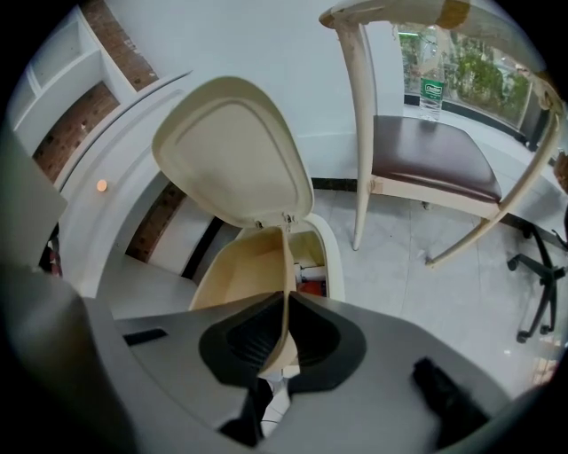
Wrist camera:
Give me the range from the camera to point 198,195.
Answer: The camera sees point 198,195 at a depth of 19.6 centimetres.
Give me the range from the camera to point 366,155.
Answer: The camera sees point 366,155 at a depth of 19.4 centimetres.
Give me the range from the camera to point 250,160.
Answer: The camera sees point 250,160 at a depth of 15.4 centimetres.
Give me the range from the camera to point 394,235.
Answer: The camera sees point 394,235 at a depth of 49.1 centimetres.
Give me the range from the camera to point 386,203.
Answer: The camera sees point 386,203 at a depth of 57.6 centimetres.
Give me the range from the camera to point 233,170.
Answer: The camera sees point 233,170 at a depth of 16.7 centimetres.
